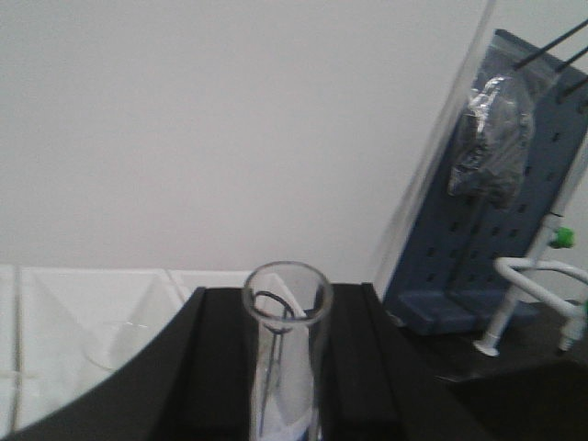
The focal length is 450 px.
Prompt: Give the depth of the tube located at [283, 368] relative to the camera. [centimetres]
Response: The tube located at [283, 368] sits about 9.4 centimetres away.

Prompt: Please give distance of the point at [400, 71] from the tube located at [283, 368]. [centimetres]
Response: About 67.6 centimetres.

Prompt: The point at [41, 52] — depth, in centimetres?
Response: Its depth is about 46.1 centimetres.

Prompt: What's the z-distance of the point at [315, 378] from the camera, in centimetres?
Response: The point at [315, 378] sits about 9.2 centimetres away.

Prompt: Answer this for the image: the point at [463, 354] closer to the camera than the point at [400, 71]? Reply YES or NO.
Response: NO

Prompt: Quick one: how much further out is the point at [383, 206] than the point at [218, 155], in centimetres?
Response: I'd say 19.8 centimetres.

